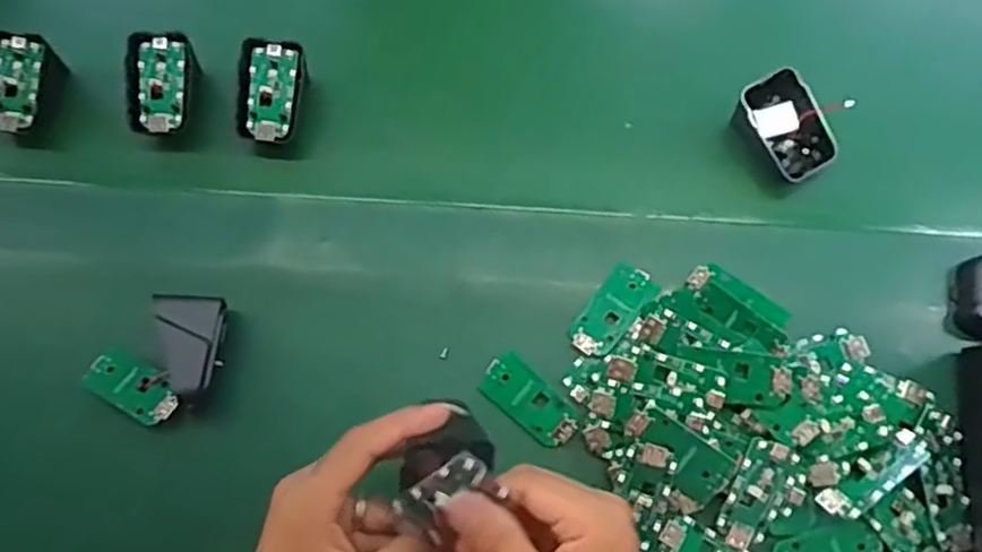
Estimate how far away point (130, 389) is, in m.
0.46
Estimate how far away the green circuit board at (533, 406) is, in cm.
45.5
